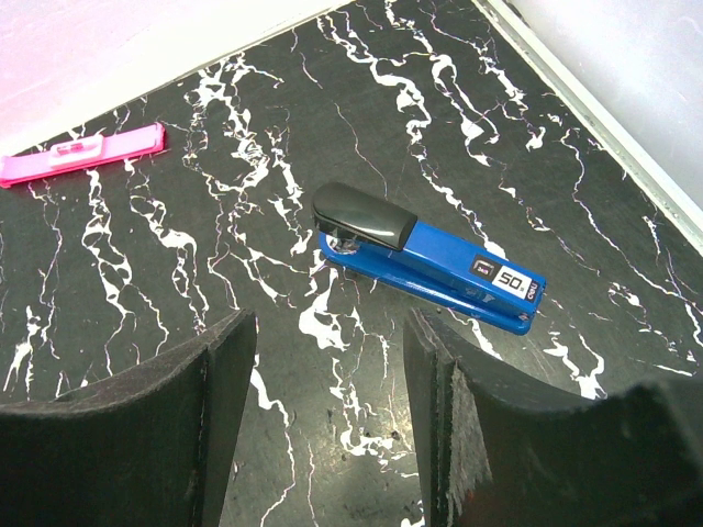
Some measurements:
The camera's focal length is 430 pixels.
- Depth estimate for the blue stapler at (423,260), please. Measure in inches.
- Somewhere near 9.8 inches.
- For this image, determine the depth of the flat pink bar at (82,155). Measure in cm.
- That's 37.9 centimeters.
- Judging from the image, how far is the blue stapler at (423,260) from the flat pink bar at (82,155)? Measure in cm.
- Roughly 32.3 centimeters.
